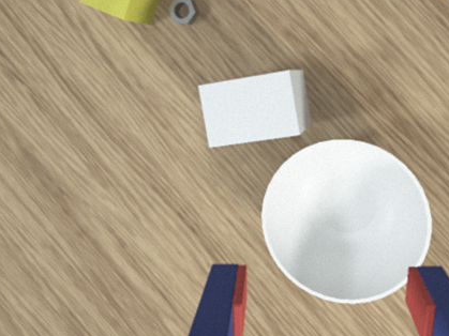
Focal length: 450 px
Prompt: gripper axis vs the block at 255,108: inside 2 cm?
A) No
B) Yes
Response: A

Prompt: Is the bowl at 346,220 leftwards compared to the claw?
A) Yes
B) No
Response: B

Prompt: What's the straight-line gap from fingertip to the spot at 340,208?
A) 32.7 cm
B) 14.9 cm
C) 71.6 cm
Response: A

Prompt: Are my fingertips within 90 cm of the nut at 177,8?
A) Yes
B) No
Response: A

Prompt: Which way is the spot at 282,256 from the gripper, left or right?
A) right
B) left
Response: B

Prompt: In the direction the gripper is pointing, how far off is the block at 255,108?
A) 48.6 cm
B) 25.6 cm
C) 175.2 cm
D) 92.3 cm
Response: B

